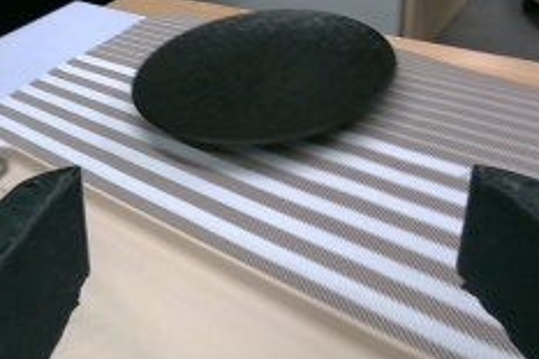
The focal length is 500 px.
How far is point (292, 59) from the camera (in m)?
0.425
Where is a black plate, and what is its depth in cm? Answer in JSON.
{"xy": [267, 77], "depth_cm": 41.1}
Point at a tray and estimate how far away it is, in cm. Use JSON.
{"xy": [202, 353], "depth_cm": 23.5}
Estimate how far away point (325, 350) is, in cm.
22.7
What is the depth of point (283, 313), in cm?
24.4
